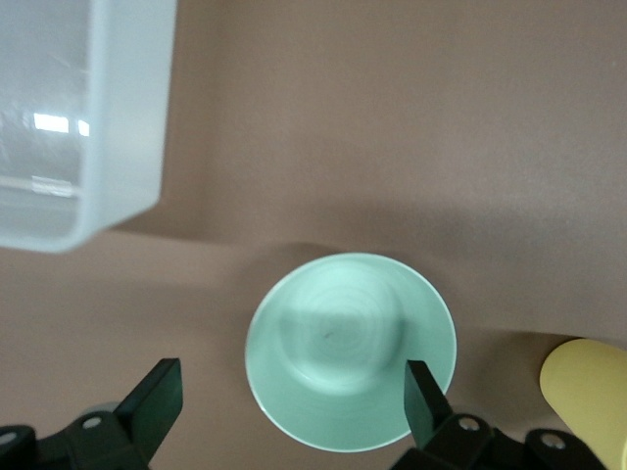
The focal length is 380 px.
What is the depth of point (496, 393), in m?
0.270
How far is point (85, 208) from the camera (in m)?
0.141
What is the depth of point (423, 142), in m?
0.240
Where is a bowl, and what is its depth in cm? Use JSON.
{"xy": [336, 330], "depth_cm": 25.5}
